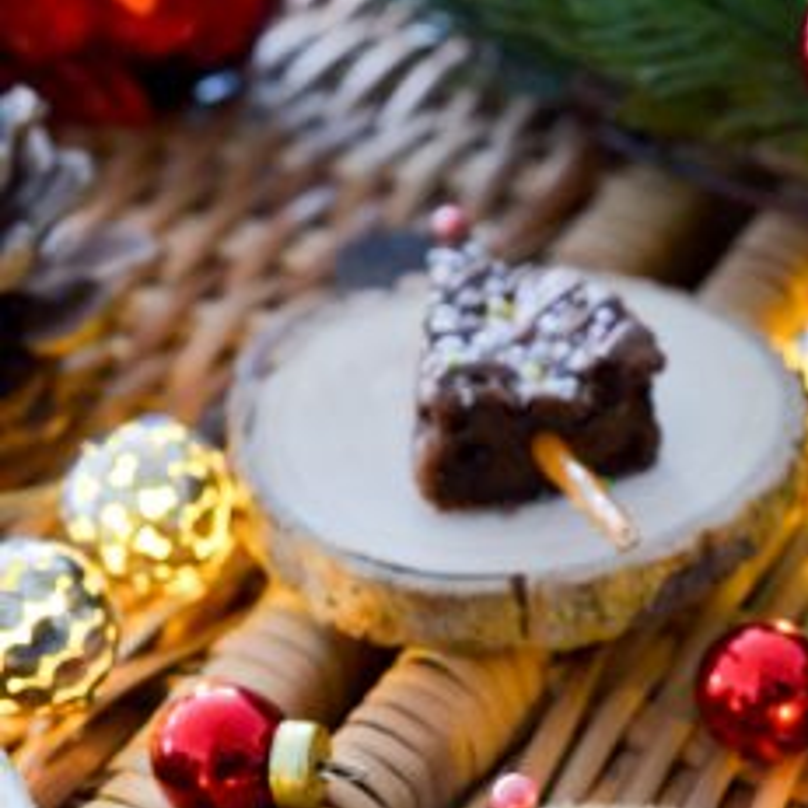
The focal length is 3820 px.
The red glass ornament at (215,753) is at a depth of 651mm.
The image puts the red christmas bauble at (764,690) at a depth of 668mm.
The distance from the red christmas bauble at (764,690) to the red glass ornament at (215,753) is 96mm.
Pixel (292,648) has a depth from the camera of 697mm.
In the real scene, pixel (89,337) and pixel (302,421) are separated by 72mm, point to point.
The camera sees pixel (680,785) at a depth of 681mm.
Along the camera's viewing axis, pixel (89,337) is 769mm out.
